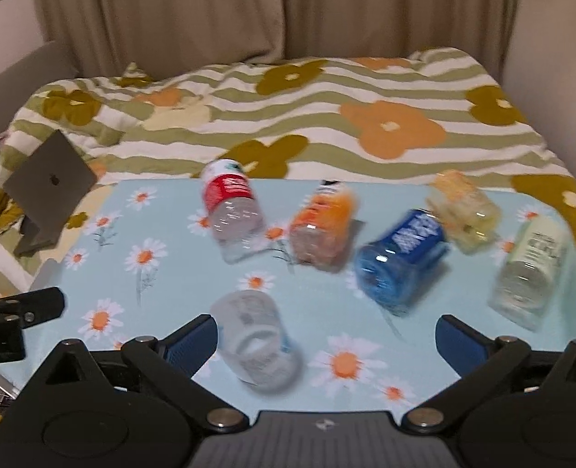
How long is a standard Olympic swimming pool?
A standard Olympic swimming pool is 50 metres long.

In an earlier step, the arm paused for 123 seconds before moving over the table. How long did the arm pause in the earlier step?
123 seconds

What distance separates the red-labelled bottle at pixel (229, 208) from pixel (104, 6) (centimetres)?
about 159.9 cm

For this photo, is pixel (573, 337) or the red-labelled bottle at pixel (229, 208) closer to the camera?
pixel (573, 337)

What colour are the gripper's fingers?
Black

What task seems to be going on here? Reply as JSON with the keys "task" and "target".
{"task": "probably picking up or sorting containers", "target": "possibly the pale container between the gripper's fingers"}

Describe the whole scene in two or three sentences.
Several can-like or bottle-like containers in different colours stand on a pale blue surface with a daisy print. Behind it is a striped, flower-patterned surface, and a flat dark object stands at the left. Parts of a gripper show along the bottom edge.

